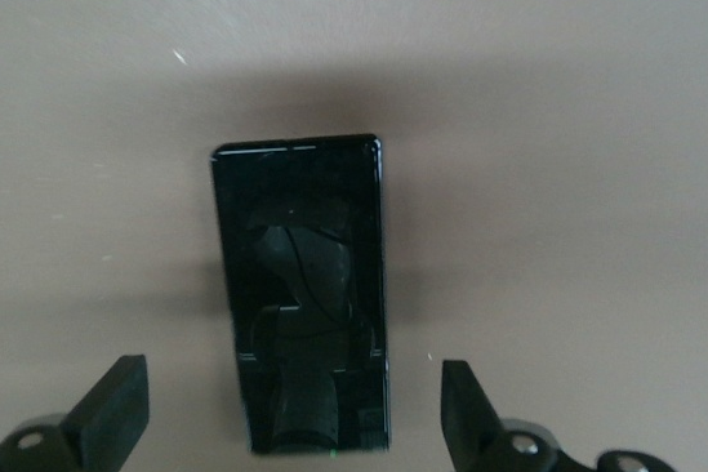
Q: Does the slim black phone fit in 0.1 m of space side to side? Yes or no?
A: yes
